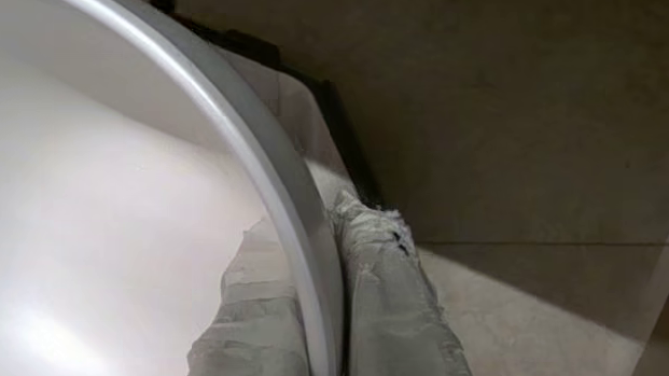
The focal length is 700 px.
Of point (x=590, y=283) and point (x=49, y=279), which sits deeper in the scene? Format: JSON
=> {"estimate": "point (x=590, y=283)"}
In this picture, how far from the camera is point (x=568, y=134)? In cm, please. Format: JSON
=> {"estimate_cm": 77.8}
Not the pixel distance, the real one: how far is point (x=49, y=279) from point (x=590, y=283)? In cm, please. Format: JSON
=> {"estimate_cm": 72.5}
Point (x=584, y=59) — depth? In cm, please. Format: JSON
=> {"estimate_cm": 76.8}
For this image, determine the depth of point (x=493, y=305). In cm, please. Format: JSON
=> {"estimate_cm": 80.8}
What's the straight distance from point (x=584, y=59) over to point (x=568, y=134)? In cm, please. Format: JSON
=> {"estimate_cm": 7.7}
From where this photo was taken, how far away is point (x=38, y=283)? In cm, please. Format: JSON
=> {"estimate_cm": 15.4}
